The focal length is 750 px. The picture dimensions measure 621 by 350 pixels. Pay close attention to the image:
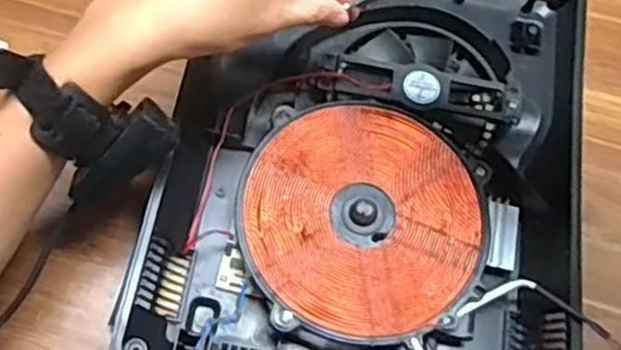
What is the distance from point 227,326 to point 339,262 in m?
0.09

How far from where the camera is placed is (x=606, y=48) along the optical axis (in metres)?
0.61

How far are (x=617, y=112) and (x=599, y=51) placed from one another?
5.6cm

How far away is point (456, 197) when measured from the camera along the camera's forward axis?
490 millimetres

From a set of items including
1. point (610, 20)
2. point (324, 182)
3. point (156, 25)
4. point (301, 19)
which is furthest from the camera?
point (610, 20)

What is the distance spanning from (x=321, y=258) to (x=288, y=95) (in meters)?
0.12

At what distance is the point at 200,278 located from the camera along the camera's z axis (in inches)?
19.25

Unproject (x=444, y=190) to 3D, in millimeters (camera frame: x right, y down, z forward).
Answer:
(86, 10, 491)

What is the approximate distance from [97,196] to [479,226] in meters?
0.24

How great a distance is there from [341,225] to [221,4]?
165 millimetres

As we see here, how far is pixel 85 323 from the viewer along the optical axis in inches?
19.52

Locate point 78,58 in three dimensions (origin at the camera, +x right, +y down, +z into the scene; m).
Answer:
(-0.121, -0.060, 0.378)

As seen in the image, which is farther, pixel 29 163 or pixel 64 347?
pixel 64 347

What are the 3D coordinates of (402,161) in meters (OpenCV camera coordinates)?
(0.060, -0.009, 0.496)

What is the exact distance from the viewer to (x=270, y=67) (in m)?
0.54

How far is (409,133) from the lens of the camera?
504 mm

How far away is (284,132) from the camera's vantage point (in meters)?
0.49

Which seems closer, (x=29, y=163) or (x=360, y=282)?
(x=29, y=163)

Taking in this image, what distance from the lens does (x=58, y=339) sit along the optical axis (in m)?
0.49

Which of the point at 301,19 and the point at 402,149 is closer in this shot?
the point at 301,19

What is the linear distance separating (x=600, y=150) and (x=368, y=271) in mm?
225

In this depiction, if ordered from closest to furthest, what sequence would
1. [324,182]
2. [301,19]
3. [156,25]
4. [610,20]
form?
1. [156,25]
2. [301,19]
3. [324,182]
4. [610,20]

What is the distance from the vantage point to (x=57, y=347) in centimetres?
48.6
